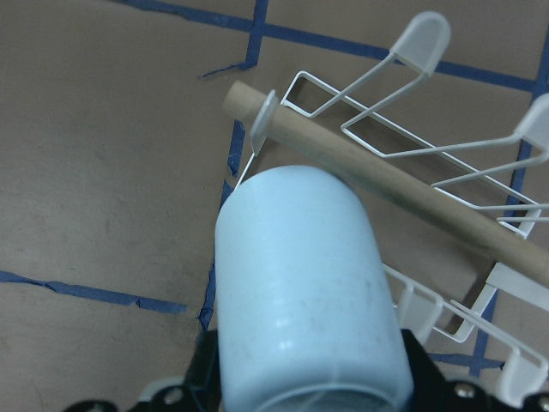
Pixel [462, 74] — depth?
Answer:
approx. 326 mm
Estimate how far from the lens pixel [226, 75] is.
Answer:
approx. 321 mm
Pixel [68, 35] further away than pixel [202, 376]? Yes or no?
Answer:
yes
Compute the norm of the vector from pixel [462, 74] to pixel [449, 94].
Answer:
approx. 20 mm
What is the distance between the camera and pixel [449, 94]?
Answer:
approx. 327 mm
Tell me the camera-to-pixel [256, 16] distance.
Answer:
approx. 318 mm
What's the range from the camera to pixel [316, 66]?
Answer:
approx. 322 mm
